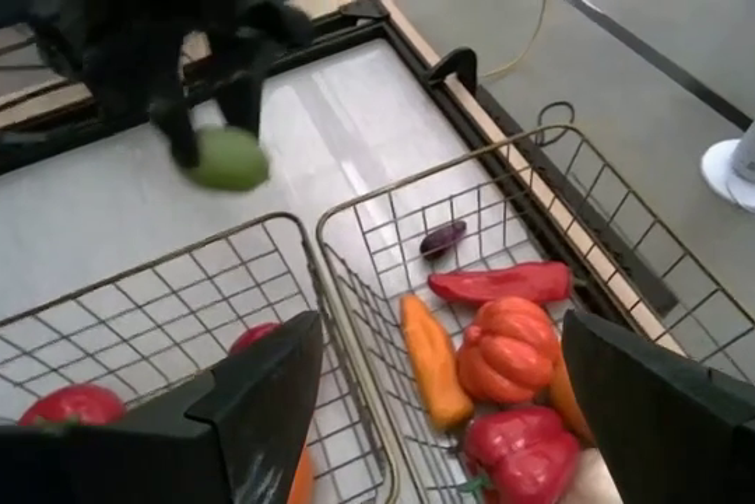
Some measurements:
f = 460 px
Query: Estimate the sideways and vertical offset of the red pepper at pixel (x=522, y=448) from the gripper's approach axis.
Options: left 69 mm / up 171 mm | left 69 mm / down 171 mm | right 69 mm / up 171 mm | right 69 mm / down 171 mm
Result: right 69 mm / down 171 mm
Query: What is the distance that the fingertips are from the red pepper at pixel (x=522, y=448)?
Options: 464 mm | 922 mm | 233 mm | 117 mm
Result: 233 mm
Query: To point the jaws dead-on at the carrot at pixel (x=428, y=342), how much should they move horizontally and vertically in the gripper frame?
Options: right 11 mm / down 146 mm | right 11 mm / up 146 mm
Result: right 11 mm / down 146 mm
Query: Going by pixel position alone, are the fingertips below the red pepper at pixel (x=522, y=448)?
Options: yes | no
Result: no
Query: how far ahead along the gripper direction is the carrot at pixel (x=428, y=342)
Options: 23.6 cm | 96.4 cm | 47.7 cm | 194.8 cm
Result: 23.6 cm
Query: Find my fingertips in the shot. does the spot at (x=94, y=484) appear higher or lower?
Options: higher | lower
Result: lower
